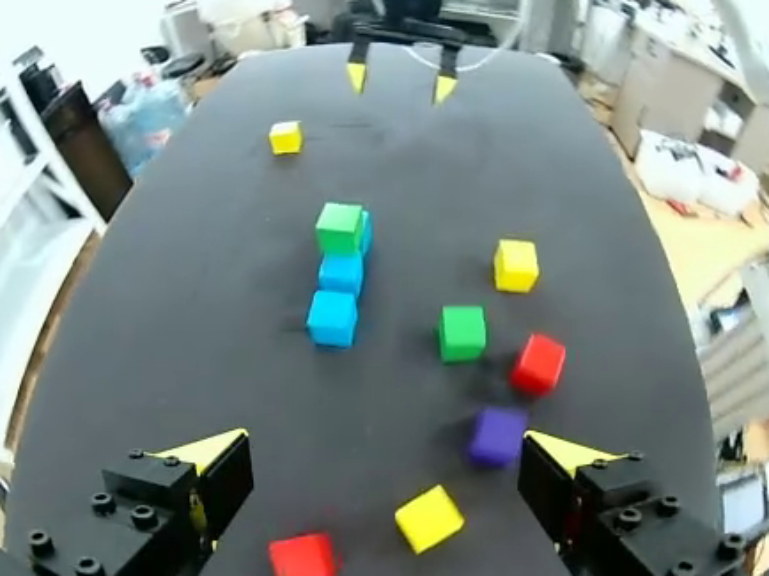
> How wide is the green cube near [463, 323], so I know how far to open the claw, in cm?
It's about 3.4cm across.
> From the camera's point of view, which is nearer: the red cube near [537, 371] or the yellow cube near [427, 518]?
The yellow cube, by the look of it.
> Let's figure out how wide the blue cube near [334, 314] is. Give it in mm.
Approximately 35mm.
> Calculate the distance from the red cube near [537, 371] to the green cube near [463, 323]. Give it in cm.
About 6.4cm, straight-line.
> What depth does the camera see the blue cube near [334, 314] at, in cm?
27.2cm, roughly.
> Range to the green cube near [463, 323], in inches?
I'd estimate 10.4in.
